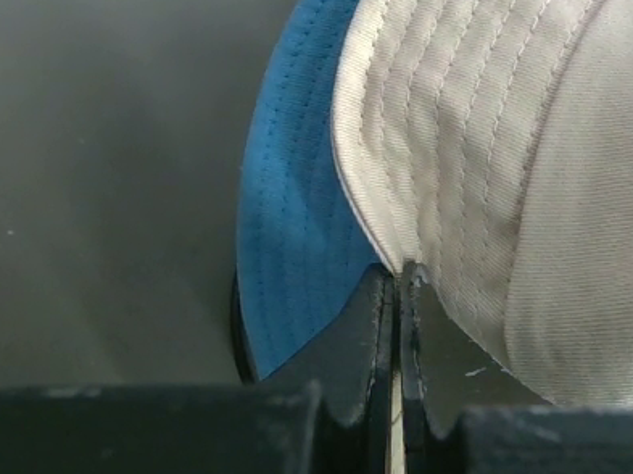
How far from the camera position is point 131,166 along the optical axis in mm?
269

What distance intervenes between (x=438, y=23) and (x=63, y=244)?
0.169 meters

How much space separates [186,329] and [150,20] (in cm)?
14.2

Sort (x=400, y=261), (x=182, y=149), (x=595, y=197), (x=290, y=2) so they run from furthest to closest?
(x=290, y=2) > (x=182, y=149) > (x=400, y=261) > (x=595, y=197)

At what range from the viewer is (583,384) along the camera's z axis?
113mm

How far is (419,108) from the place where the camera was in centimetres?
14.0

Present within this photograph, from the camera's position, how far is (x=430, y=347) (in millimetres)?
93

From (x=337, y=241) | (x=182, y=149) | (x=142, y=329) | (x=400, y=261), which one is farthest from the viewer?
(x=182, y=149)

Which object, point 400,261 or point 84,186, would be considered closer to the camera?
point 400,261

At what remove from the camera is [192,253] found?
0.273 meters

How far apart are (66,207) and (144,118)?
0.172 ft

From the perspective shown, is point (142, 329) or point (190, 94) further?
point (190, 94)

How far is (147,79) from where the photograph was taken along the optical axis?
284 mm

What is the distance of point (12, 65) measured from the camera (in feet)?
0.832

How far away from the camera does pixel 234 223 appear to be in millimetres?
288

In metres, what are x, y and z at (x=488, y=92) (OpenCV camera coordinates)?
(0.038, -0.031, 0.133)

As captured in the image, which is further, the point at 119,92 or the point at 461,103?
the point at 119,92

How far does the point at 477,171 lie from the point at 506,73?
0.022 meters

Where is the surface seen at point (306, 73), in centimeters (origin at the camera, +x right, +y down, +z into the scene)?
(-0.2, -4.2, 16.0)

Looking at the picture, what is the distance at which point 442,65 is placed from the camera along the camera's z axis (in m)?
0.137

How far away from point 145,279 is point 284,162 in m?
0.119

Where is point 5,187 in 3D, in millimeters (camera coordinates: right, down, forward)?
(-111, -18, 240)
